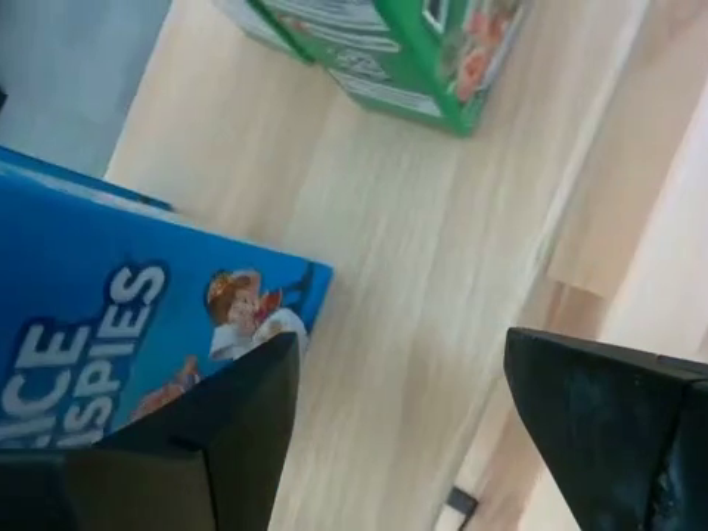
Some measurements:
Input: On which side, left or right, of the fingers is the blue box located at column 67, row 304?
Output: Left
Input: Estimate how far from the lens the blue box located at column 67, row 304 is. In centimetres, please.
Output: About 8.4 centimeters
Input: In the eye-in-hand camera, how far vertically is the blue box located at column 67, row 304 from the gripper's approach line (centimetres)?
Output: Up by 2.1 centimeters
Input: If the end effector wanted to touch the green box located at column 412, row 53, how should it shift along each of its own axes (centimetres)?
Output: Right by 0.3 centimeters, then up by 6.5 centimeters, then forward by 2.1 centimeters
